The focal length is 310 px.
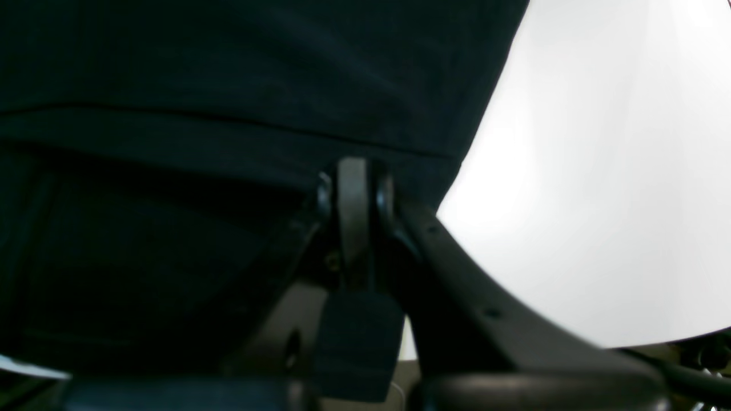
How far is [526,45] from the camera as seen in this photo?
20.6cm

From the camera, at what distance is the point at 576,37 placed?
8.41 inches

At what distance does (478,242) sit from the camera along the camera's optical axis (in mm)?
189

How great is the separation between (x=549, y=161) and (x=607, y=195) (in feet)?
0.167

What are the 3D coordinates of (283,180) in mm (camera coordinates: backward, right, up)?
(-158, -42, 13)

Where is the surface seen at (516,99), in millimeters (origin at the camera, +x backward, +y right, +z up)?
(-202, 97, 69)

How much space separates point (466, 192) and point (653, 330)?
16.9 centimetres

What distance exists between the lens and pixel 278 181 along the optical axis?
0.157 m

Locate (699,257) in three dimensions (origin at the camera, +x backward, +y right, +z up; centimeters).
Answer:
(-22.9, 24.8, -3.8)

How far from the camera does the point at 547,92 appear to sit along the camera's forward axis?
207 mm

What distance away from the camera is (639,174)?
0.221 meters

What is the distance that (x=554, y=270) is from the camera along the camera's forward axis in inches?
7.87

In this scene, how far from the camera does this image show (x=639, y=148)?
222mm

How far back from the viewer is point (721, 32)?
250mm

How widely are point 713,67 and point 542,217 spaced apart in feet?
0.680

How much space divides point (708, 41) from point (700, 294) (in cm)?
20.1

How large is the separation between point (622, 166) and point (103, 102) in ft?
1.028

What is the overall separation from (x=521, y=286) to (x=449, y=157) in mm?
92
